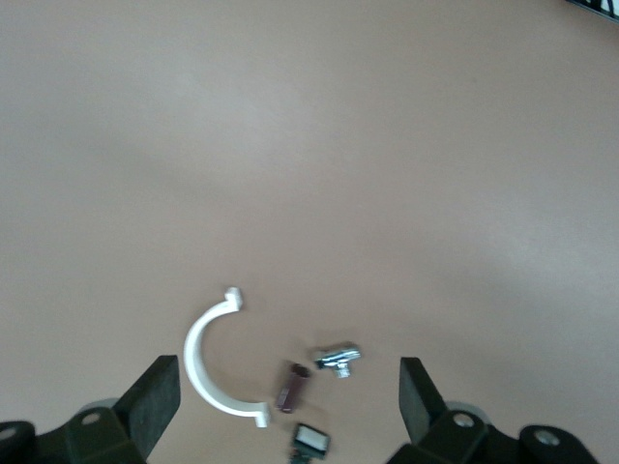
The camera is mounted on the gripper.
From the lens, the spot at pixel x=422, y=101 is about 0.458 metres away.
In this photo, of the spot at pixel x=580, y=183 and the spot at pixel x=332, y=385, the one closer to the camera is the spot at pixel x=580, y=183.
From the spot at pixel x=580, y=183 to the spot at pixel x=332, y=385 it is 0.409 metres.
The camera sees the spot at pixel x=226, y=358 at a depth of 0.537 metres.
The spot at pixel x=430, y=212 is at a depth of 0.474 metres.
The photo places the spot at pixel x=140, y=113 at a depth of 0.503 metres.
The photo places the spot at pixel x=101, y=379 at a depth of 0.568 metres.
